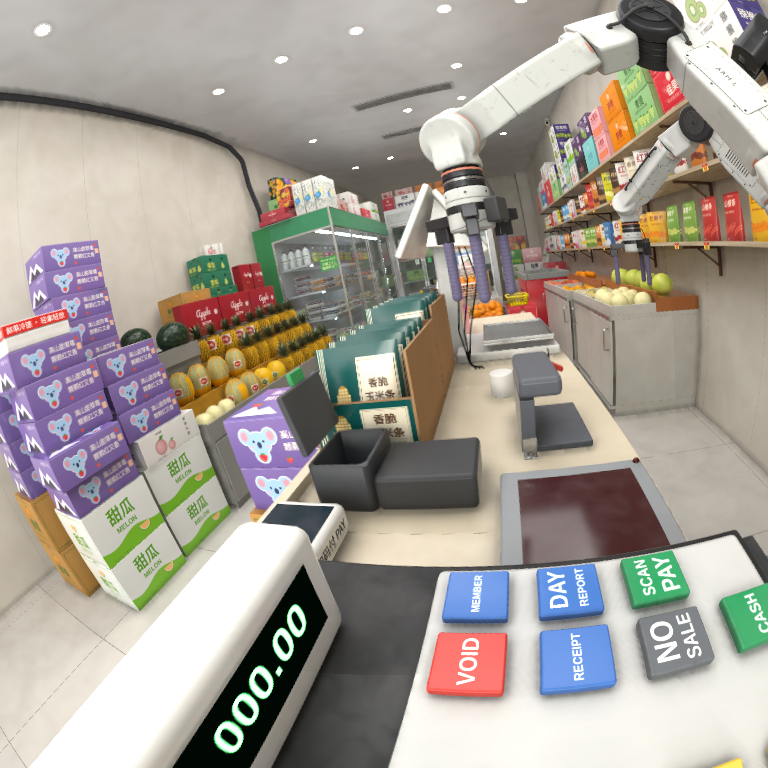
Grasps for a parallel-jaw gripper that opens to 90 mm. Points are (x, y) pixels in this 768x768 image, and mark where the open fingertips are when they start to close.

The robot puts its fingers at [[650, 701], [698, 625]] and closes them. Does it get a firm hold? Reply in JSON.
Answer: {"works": false, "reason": "finger_hits_object"}

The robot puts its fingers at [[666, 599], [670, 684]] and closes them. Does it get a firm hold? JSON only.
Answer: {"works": false, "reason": "slips"}

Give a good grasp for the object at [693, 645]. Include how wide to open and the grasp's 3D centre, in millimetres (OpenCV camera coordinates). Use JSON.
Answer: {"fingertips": [[627, 659], [715, 637]], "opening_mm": 56, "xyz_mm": [154, 141, 117]}

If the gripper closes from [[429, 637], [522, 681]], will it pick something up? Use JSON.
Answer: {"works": true}

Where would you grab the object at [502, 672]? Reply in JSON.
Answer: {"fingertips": [[408, 692], [523, 637]]}

